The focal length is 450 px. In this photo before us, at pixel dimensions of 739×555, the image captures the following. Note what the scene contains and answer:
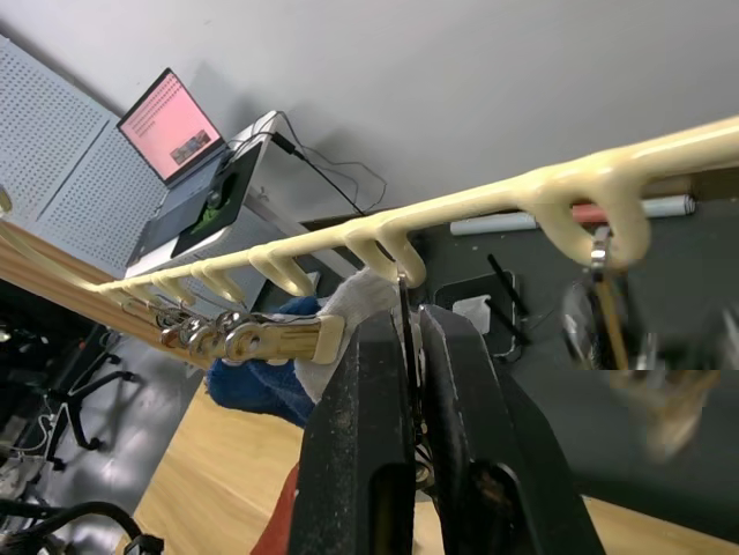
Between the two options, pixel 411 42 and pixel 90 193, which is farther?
pixel 90 193

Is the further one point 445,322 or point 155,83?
point 155,83

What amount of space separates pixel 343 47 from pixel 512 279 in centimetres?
68.7

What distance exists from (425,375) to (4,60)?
64.73 inches

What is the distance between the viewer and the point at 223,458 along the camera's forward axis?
483 mm

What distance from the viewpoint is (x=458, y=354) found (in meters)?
0.08

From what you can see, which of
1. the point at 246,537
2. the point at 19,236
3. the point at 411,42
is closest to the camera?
the point at 19,236

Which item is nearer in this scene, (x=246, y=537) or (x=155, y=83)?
(x=246, y=537)

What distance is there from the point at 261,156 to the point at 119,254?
0.72 meters

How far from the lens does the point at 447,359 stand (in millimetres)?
75

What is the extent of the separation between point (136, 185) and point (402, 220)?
1.58 m

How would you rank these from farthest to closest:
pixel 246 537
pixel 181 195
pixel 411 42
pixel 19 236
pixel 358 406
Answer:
pixel 181 195, pixel 411 42, pixel 246 537, pixel 19 236, pixel 358 406

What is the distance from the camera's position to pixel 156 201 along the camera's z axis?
148.4 cm

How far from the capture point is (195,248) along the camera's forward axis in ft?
3.21

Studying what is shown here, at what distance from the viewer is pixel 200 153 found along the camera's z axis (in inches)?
46.30

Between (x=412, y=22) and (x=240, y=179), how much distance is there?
480 millimetres

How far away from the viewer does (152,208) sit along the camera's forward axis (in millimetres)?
1477

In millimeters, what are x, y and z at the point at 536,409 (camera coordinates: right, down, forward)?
(26, 21, 68)

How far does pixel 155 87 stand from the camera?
107.4 cm

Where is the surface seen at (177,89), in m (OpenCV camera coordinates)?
(-0.457, -0.439, 1.058)

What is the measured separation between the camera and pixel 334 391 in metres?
0.07

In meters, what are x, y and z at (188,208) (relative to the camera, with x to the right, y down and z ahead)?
(-0.451, -0.164, 1.118)
